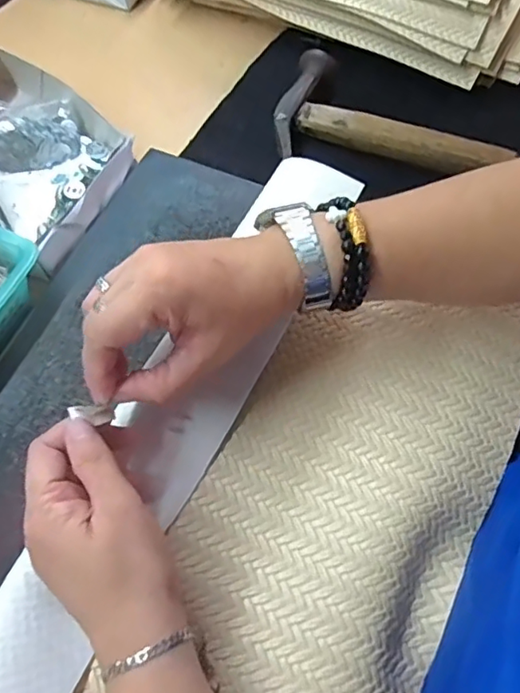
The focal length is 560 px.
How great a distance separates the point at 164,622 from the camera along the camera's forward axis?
0.261 m

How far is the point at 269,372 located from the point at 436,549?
0.146 meters

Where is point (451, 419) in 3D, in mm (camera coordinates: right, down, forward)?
(119, 45, 351)

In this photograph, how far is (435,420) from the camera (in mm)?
350

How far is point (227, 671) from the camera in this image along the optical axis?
29.5 centimetres

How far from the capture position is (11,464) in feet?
1.135

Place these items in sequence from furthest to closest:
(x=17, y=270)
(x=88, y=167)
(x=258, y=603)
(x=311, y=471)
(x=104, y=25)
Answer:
1. (x=104, y=25)
2. (x=88, y=167)
3. (x=17, y=270)
4. (x=311, y=471)
5. (x=258, y=603)

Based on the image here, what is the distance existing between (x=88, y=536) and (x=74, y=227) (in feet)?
0.809

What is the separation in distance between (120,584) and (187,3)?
548 mm

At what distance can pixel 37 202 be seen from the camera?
44.3cm

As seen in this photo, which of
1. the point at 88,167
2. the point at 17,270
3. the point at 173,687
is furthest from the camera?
the point at 88,167

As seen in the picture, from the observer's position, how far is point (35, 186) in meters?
0.449

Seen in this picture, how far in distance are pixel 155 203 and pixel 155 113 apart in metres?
0.150

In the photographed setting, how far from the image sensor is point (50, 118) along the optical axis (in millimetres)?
447

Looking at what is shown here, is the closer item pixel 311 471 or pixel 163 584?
pixel 163 584

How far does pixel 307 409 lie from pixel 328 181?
15.1 cm

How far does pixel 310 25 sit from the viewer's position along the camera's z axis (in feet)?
1.669

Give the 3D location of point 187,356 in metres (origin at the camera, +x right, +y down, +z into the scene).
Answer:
(-0.039, 0.005, 0.295)

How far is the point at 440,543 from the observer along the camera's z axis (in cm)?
33.1

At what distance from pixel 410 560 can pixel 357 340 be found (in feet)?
0.458

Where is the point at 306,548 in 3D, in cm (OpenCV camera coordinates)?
(2.6, 11.4, 31.9)

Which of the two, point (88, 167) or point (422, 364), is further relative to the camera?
point (88, 167)

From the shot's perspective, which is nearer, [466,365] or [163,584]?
[163,584]
